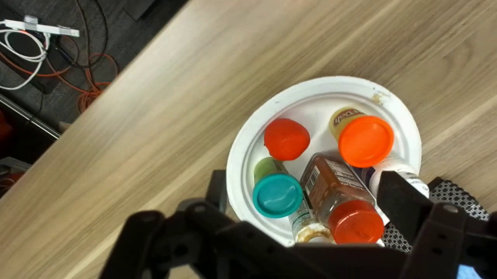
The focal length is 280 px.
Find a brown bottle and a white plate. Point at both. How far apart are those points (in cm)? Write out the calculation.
Brown bottle: pixel (340, 198), depth ~ 24.0 cm
White plate: pixel (308, 103), depth ~ 30.2 cm
Difference across the image ~ 9.1 cm
Depth difference = 30.2 - 24.0 = 6.2 cm
Total distance = sqrt(difference across the image**2 + depth difference**2) = sqrt(9.1**2 + 6.2**2) = 11.0 cm
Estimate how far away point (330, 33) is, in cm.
28.1
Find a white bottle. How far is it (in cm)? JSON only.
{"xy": [394, 164], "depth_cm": 27.0}
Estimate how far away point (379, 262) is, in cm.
8.8
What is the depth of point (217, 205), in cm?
12.5
